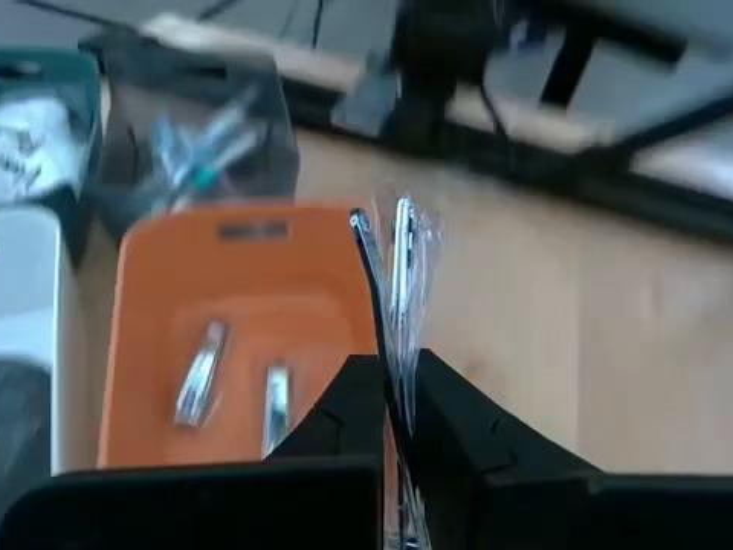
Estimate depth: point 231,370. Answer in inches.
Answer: 11.9 inches
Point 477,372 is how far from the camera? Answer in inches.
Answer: 12.9 inches
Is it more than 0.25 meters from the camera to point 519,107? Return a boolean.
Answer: true
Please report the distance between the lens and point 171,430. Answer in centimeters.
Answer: 27.1 centimeters
